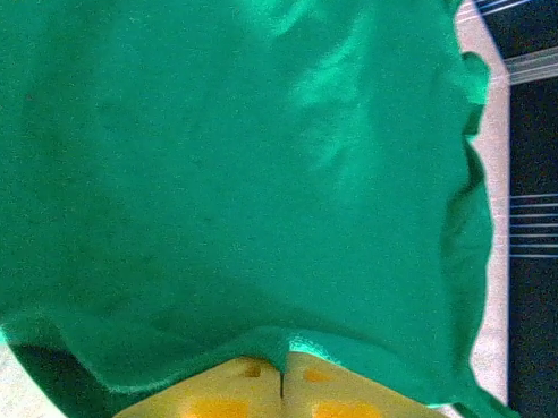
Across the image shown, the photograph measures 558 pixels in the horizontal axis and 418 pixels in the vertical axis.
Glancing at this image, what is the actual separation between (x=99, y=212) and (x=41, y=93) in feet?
0.166

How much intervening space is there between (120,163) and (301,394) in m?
0.146

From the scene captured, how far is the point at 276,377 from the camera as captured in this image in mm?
76

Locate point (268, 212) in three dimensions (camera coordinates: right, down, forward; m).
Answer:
(-0.006, 0.002, 0.252)

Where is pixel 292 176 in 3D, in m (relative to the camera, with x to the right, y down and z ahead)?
(0.008, -0.020, 0.268)

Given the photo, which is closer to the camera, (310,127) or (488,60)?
(310,127)

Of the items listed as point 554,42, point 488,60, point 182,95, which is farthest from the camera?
point 554,42

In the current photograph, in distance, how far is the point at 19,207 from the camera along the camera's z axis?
0.526 ft

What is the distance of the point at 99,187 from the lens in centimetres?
18.1

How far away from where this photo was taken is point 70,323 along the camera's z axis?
0.156 meters

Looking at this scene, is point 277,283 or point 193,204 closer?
point 193,204

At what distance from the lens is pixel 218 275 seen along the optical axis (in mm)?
221

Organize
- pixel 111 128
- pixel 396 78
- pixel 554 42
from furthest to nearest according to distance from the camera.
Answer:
pixel 554 42, pixel 396 78, pixel 111 128

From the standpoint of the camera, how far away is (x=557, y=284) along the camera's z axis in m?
0.742

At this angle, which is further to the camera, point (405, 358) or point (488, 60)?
point (488, 60)

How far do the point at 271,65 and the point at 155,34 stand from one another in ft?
0.252

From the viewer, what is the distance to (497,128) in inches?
29.23

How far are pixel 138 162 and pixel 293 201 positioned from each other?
10.3 cm

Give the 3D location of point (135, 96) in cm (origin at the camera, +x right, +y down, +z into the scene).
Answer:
(-6.4, -5.0, 19.5)

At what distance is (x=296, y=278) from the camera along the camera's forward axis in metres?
0.266

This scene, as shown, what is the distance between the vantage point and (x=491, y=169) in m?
0.697

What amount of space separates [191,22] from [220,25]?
0.061 feet
